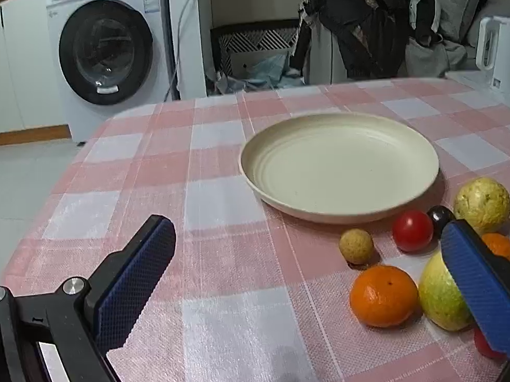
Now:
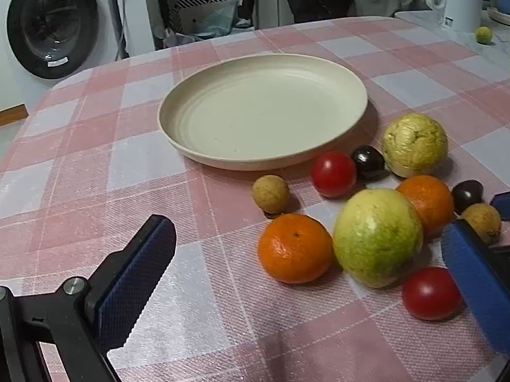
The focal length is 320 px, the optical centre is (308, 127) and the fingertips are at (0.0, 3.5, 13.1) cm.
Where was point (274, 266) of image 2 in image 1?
[368, 311]
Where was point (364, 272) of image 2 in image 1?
[448, 316]
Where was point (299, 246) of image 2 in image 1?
[392, 293]
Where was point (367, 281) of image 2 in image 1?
[447, 324]
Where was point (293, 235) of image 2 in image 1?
[387, 283]
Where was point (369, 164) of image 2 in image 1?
[442, 222]
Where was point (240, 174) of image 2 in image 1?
[322, 227]
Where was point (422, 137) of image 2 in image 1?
[492, 200]
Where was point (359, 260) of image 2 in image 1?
[445, 306]
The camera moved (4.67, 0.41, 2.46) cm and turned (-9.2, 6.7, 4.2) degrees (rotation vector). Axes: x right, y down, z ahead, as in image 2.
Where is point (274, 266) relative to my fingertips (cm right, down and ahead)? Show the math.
Same point in image 1: (368, 311)
Lens distortion: too large to triangulate
Depth by eye ≈ 18.6 cm
Right of the camera ≈ -2.1 cm
Down from the camera ≈ 8.7 cm
Offset = (right, down, depth) − fingertips = (-2.1, 8.7, 18.6) − (0.0, 3.5, 13.1) = (-2.1, 5.2, 5.5) cm
Would the fingertips close on that exact spot? no
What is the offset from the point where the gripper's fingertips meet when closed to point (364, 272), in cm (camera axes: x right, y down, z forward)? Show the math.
Same point in image 1: (448, 316)
Lens distortion: too large to triangulate
Depth by eye ≈ 17.4 cm
Right of the camera ≈ 3.4 cm
Down from the camera ≈ 8.7 cm
Offset = (right, down, depth) − fingertips = (3.4, 8.7, 17.4) − (0.0, 3.5, 13.1) = (3.4, 5.2, 4.3) cm
Would the fingertips close on that exact spot? no
